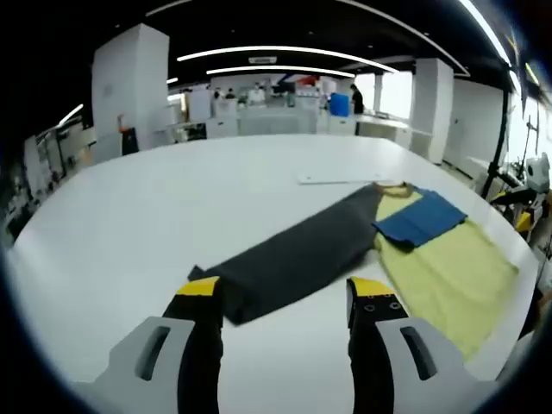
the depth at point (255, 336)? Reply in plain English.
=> Point (255, 336) sits 0.151 m from the camera.
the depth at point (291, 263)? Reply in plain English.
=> Point (291, 263) sits 0.236 m from the camera.
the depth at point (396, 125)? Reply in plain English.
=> Point (396, 125) sits 2.448 m from the camera.
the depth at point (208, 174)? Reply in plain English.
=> Point (208, 174) sits 0.501 m from the camera.
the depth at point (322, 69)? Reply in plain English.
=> Point (322, 69) sits 5.201 m from the camera.
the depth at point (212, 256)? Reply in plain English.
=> Point (212, 256) sits 0.245 m from the camera.
